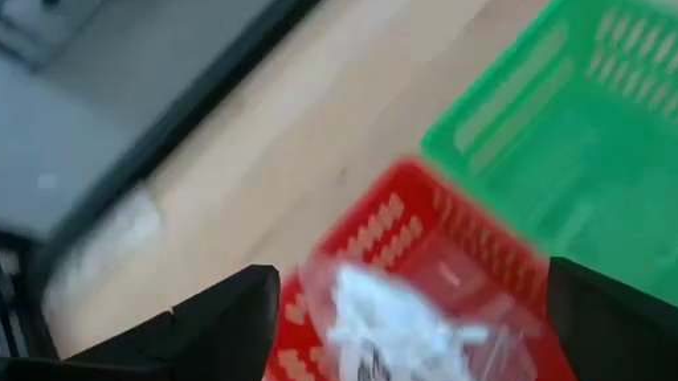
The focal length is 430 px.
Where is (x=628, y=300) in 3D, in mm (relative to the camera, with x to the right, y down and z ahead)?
(54, 21, 75)

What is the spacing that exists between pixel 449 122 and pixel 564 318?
11.7 centimetres

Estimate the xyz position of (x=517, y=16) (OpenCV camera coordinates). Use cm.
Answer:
(11.0, -10.8, 25.8)

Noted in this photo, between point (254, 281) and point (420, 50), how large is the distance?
23.0 cm

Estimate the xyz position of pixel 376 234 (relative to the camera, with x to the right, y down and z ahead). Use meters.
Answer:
(0.018, 0.021, 0.200)

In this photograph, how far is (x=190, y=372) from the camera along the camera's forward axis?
0.07 meters

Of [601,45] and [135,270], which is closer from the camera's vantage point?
[601,45]

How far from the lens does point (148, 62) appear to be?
5.570 feet

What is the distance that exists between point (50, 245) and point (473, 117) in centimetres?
31.7

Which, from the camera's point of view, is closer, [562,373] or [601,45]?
[562,373]

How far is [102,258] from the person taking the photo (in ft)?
1.06

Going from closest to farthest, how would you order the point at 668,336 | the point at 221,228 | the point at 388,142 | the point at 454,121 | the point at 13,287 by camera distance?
the point at 668,336 → the point at 454,121 → the point at 388,142 → the point at 221,228 → the point at 13,287

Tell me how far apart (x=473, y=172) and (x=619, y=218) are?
7.2 centimetres

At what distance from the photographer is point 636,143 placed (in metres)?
0.20

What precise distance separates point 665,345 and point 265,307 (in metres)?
0.07

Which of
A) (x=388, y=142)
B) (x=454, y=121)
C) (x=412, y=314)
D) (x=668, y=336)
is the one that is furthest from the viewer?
(x=388, y=142)

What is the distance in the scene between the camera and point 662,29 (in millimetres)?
170

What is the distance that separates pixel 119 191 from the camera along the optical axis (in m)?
0.33

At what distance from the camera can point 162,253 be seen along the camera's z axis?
0.997 feet

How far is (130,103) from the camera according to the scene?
5.430 feet

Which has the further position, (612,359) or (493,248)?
(493,248)

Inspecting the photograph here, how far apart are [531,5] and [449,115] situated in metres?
0.12

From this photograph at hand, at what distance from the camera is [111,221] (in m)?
0.33
